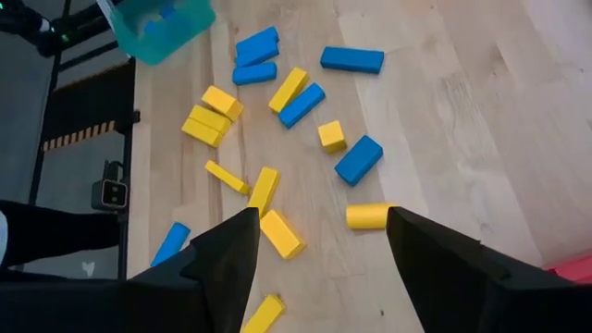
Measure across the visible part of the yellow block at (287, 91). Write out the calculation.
Physical span: about 7.7 cm
Edges: (274, 111), (303, 70)
Span in pixels = sqrt((303 - 274)^2 + (111 - 70)^2) = 50 px
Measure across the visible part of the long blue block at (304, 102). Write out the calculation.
Physical span: about 7.8 cm
Edges: (282, 123), (321, 87)
Span in pixels = sqrt((321 - 282)^2 + (123 - 87)^2) = 53 px
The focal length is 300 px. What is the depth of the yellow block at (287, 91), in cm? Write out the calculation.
Distance from the camera = focal length * physical span / span in pixels = 300 * 7.7 / 50 = 46.2 cm
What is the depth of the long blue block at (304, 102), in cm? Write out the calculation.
Distance from the camera = focal length * physical span / span in pixels = 300 * 7.8 / 53 = 44.2 cm
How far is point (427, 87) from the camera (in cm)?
40.4
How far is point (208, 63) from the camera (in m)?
0.551
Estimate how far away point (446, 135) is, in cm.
37.9
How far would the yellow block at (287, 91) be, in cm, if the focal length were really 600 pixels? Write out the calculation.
Distance from the camera = focal length * physical span / span in pixels = 600 * 7.7 / 50 = 92.4 cm
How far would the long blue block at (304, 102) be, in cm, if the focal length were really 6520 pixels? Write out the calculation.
Distance from the camera = focal length * physical span / span in pixels = 6520 * 7.8 / 53 = 959.5 cm
